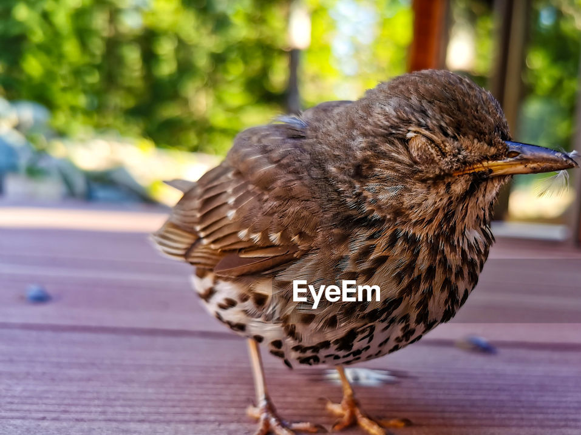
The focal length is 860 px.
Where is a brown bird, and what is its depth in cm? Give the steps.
Pixel: (349, 229)
Endpoints: (227, 324), (501, 110)
Size in pixels = √((501 − 227)² + (324 − 110)²) = 348 px
Physical size ≈ 12.0 cm
Depth = focal length × physical size ÷ size in pixels = 860 × 12.0 ÷ 348 = 29.7 cm
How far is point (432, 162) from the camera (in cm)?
29.0
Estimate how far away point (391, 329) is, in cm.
29.1
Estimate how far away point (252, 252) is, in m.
0.310
